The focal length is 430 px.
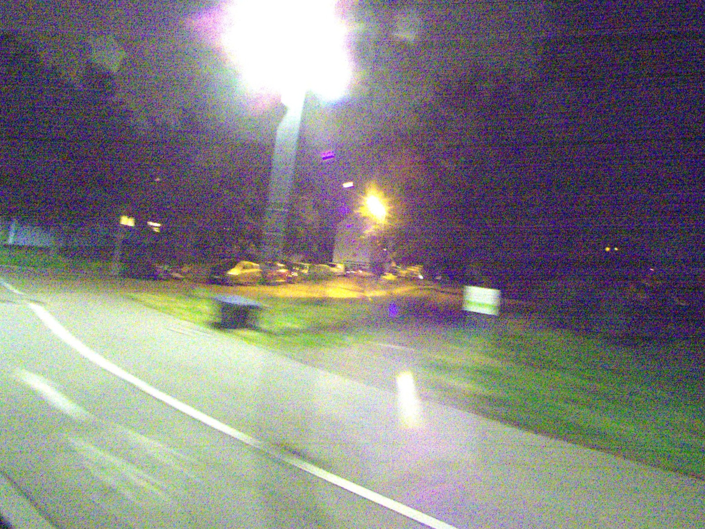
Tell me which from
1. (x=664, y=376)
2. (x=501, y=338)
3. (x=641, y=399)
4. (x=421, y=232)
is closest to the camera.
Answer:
(x=641, y=399)

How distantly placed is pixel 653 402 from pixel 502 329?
6.26 m

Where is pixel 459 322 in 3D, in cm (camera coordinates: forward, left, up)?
(1430, -356, -187)

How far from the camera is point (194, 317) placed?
10.3m

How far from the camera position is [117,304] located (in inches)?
435

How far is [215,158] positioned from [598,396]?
2563 cm

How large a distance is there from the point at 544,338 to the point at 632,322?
2844mm

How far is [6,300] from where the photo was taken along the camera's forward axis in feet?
30.2

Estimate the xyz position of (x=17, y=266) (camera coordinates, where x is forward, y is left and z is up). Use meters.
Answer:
(19.26, 14.53, -0.08)

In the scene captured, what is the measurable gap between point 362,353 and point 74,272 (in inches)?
670

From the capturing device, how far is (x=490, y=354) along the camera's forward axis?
9.63 meters

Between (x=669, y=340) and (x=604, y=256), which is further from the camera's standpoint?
(x=604, y=256)

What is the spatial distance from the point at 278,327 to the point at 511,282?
17045 mm

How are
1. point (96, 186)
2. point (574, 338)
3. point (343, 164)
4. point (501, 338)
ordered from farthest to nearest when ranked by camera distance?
1. point (96, 186)
2. point (574, 338)
3. point (501, 338)
4. point (343, 164)

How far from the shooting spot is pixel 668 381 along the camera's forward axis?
29.0ft

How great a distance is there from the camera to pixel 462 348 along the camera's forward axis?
10.1 meters

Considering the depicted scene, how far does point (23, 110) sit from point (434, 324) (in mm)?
22966

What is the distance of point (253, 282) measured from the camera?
27302 mm

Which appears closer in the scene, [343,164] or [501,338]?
[343,164]

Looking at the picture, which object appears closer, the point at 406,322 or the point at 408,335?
the point at 408,335

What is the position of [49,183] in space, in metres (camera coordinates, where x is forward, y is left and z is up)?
(24.86, 16.93, 4.36)

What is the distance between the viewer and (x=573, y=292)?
13072 mm

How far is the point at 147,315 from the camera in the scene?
32.8 feet
